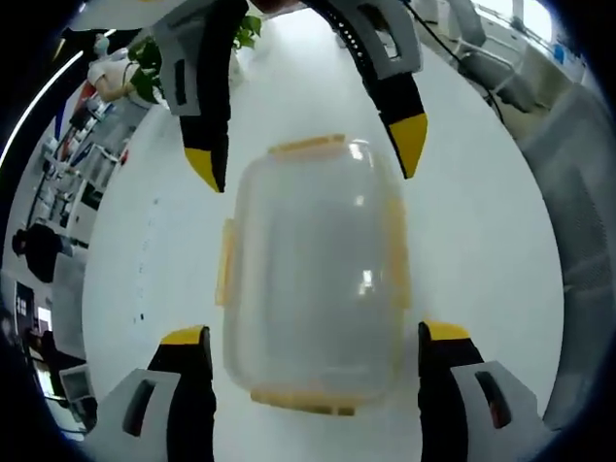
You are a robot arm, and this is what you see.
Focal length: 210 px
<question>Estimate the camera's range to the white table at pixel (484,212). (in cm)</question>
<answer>15.2 centimeters</answer>
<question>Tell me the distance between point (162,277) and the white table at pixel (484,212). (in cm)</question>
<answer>40.7 centimeters</answer>
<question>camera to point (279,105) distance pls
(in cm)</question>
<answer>29.1 centimeters</answer>
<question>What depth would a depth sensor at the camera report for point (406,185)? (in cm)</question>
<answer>18.6 centimeters</answer>
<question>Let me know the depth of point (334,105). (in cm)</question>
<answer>25.6 centimeters</answer>
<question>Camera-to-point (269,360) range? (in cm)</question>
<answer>16.4 centimeters</answer>
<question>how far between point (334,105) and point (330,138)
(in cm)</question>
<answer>7.2 centimeters</answer>
